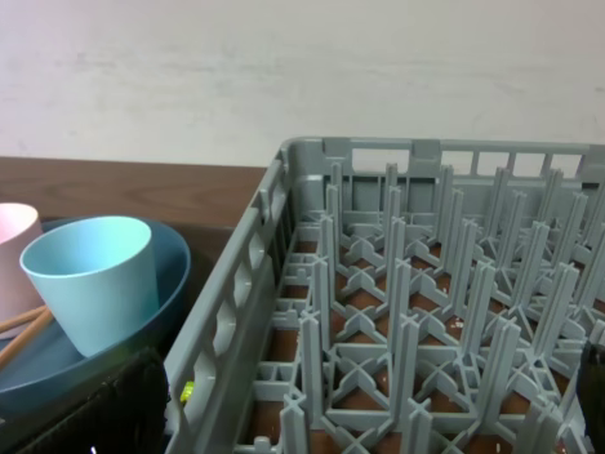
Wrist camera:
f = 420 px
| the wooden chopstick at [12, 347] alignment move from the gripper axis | left: 22.1 cm / down: 10.4 cm |
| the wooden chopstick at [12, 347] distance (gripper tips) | 27.8 cm |
